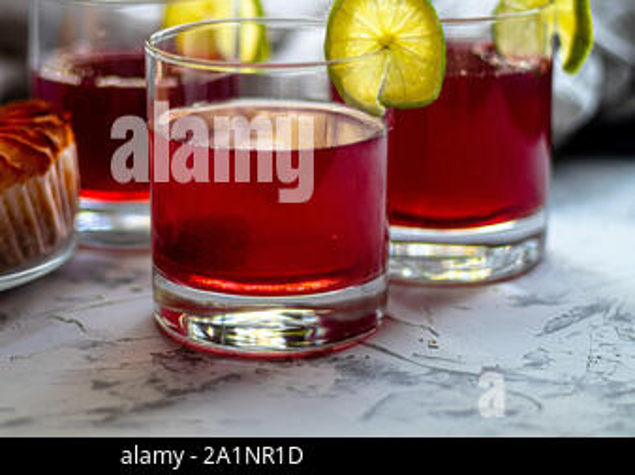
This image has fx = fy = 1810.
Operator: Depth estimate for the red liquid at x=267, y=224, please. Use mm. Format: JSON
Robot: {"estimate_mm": 600}
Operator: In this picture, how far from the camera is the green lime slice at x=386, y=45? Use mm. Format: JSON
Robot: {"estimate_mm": 612}
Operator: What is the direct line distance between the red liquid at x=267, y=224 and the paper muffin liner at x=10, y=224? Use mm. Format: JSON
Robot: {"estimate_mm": 106}
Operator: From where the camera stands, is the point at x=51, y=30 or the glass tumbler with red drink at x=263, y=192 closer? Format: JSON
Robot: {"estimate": "glass tumbler with red drink at x=263, y=192"}
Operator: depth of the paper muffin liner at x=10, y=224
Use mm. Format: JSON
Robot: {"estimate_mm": 655}
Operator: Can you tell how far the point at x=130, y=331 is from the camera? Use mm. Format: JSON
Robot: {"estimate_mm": 636}
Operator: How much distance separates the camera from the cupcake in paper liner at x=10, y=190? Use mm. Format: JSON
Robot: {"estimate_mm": 650}
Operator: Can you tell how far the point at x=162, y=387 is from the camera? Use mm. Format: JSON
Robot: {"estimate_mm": 590}
